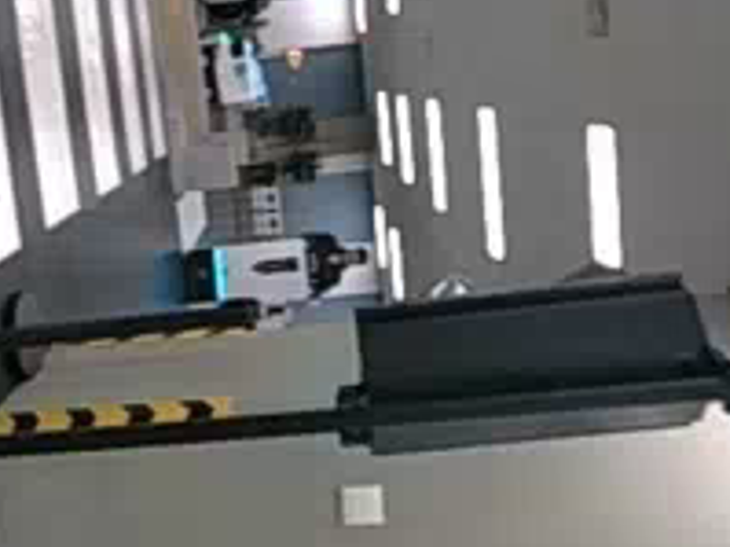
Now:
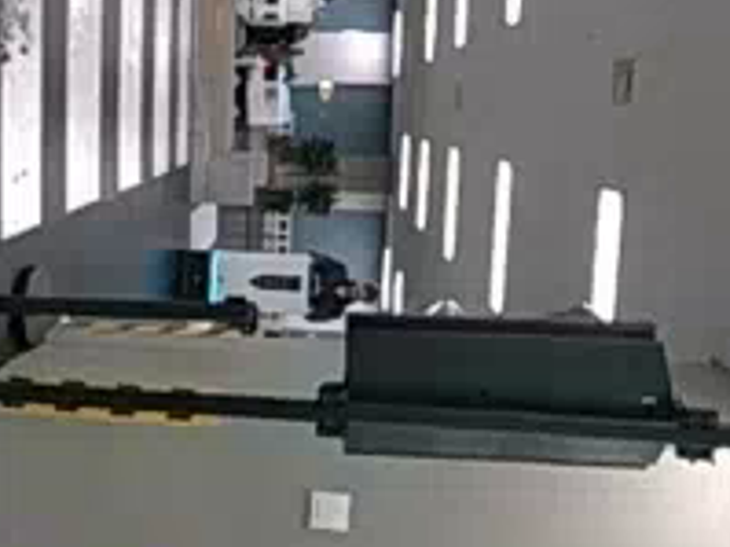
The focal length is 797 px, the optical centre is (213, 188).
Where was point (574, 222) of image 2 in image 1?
[565, 161]
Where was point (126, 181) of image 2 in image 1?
[105, 185]
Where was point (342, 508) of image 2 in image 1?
[375, 500]
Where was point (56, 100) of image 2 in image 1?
[19, 114]
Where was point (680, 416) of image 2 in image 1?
[722, 370]
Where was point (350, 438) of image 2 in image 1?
[377, 443]
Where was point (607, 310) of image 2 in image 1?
[613, 248]
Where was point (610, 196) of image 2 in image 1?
[600, 132]
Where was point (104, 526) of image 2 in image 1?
out of view
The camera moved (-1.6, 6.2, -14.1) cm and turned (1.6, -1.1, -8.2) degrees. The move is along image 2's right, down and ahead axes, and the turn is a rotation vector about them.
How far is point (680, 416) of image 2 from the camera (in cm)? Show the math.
In image 1: (722, 370)
Lens distortion: small
With the camera's turn undone = (722, 370) rotated by (-1.6, 1.1, 8.2) degrees = (714, 469)
Parallax in y = 469 - 416 = 53 px
Pixels from centre = 469 - 188 = 281 px
Depth = (focal length × move down - pixels from centre × move ahead) / parallax = (797 × 6.2 - 281 × (-14.1)) / 53 = (4941.4 - (-3962.1)) / 53 = 8903.5 / 53 = 168.0 cm
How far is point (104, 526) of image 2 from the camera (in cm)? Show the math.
In image 1: out of view, so can't triangulate
Estimated depth ≈ 266.5 cm
